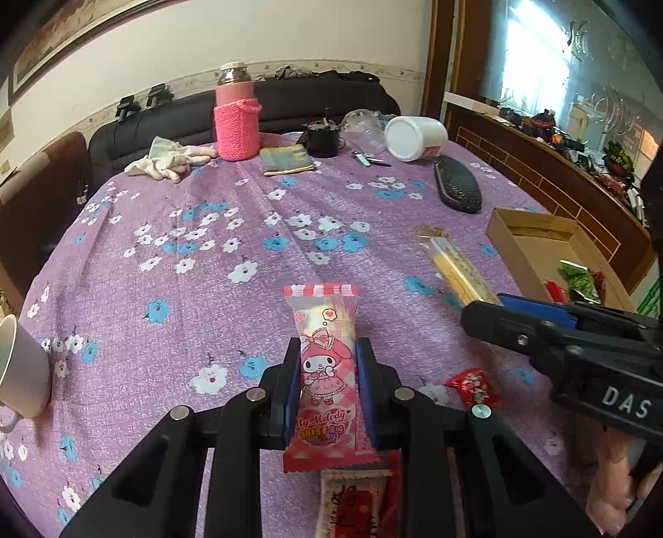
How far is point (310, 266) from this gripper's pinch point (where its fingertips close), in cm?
9.7

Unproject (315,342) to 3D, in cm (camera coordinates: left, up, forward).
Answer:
(0.6, -2.8, 11.0)

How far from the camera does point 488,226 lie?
0.270 meters

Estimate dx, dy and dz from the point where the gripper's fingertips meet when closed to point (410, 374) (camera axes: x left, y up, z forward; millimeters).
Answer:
(-55, -31, 27)

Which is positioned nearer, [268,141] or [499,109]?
[268,141]

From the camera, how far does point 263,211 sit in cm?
27.8

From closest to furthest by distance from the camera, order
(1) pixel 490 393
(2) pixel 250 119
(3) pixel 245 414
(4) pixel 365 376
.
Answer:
(3) pixel 245 414 < (4) pixel 365 376 < (1) pixel 490 393 < (2) pixel 250 119

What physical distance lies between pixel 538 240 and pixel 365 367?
1.142 ft

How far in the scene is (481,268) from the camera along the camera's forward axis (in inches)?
9.10

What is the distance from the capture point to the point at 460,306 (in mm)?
197

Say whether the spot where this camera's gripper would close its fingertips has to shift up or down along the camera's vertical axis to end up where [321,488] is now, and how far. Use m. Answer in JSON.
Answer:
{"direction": "down", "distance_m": 0.078}

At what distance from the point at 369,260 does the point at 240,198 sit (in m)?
0.191

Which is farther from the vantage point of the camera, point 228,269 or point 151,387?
point 228,269

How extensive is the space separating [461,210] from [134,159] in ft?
4.784

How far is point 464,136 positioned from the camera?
103.4 cm

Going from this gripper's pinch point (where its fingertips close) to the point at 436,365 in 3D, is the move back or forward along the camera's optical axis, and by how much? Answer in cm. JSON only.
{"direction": "forward", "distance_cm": 3.2}

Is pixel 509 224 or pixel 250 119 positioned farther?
pixel 250 119

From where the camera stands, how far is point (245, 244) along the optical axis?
0.237 meters

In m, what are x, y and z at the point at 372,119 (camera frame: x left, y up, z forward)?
(-0.080, 0.296, 0.406)

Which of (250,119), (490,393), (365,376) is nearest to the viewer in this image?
(365,376)

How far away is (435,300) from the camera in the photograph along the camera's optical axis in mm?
194

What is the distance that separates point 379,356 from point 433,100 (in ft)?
5.463

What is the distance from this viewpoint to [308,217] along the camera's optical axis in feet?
0.871

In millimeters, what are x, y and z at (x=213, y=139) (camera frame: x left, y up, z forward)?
(595, 707, 1061)

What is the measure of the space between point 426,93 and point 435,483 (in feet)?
5.773

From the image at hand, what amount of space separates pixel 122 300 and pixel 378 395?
239 mm

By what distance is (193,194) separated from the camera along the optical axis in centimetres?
31.3
